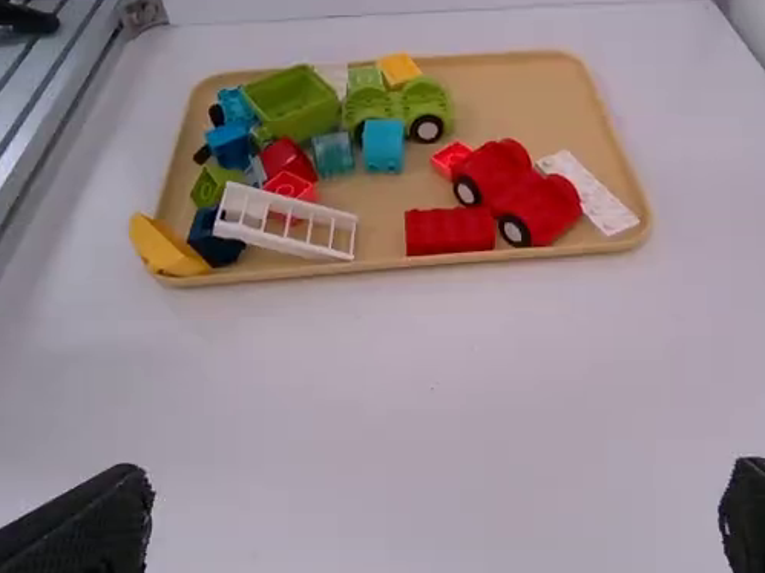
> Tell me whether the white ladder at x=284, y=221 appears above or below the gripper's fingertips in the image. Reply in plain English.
The white ladder at x=284, y=221 appears above the gripper's fingertips in the image.
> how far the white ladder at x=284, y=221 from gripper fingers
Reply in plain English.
Distance from the claw tips to the white ladder at x=284, y=221 is estimated at 371mm.
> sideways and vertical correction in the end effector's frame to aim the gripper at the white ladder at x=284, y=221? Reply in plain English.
The sideways and vertical offset from the gripper's axis to the white ladder at x=284, y=221 is 114mm left and 84mm down.
